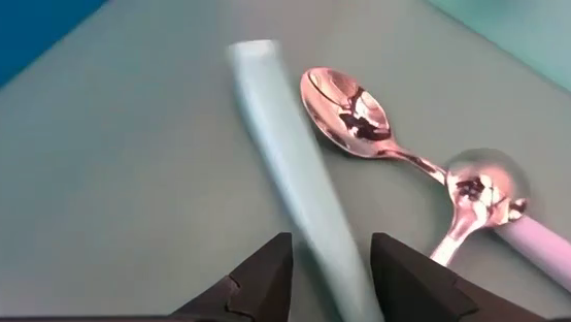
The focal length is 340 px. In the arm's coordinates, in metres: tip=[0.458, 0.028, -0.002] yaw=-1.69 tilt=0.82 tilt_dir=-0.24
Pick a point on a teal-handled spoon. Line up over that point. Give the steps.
Teal-handled spoon: at (290, 176)
Going straight down, the gripper lands at: (332, 247)
Offset right in the image ≈ -0.015 m
Offset up in the image ≈ 0.020 m
Image right, in the arm's axes = (cos(yaw), sin(yaw)) = (cos(-1.69), sin(-1.69)) = (-0.119, -0.993)
Image up, in the arm's axes = (-sin(yaw), cos(yaw)) = (0.993, -0.119)
Move = offset right × image right + offset up × image up = -0.015 × (-0.119, -0.993) + 0.020 × (0.993, -0.119) = (0.022, 0.013) m
New position = tip + move = (0.458, 0.028) + (0.022, 0.013) = (0.480, 0.041) m
Length of the move = √(0.022² + 0.013²) = 0.026 m
Lined up to begin with (within 0.02 m)? 0.026 ≥ 0.02, so no
